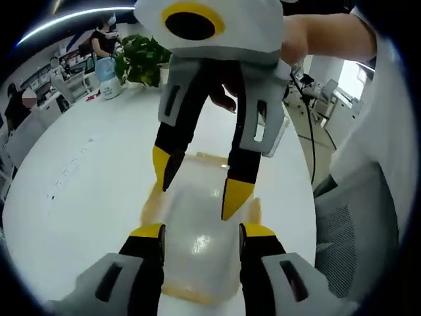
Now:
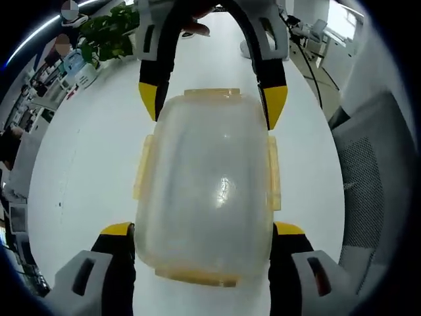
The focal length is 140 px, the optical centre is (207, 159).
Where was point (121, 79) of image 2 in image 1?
[142, 106]
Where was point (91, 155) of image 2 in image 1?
[100, 166]
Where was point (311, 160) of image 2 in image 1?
[289, 216]
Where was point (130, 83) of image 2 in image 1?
[150, 114]
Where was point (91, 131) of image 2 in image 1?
[105, 144]
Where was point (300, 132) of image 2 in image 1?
[284, 193]
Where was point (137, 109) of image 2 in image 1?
[152, 142]
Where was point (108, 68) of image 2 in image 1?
[133, 89]
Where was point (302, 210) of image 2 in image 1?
hidden
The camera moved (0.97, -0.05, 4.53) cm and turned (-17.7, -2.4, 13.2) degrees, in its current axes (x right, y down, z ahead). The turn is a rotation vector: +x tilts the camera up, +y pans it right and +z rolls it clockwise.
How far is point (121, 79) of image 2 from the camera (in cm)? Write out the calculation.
In image 1: (142, 106)
Lens distortion: too large to triangulate
Depth by eye ≈ 32.4 cm
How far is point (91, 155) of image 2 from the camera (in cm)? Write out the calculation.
In image 1: (100, 166)
Lens distortion: too large to triangulate
Depth by eye ≈ 22.1 cm
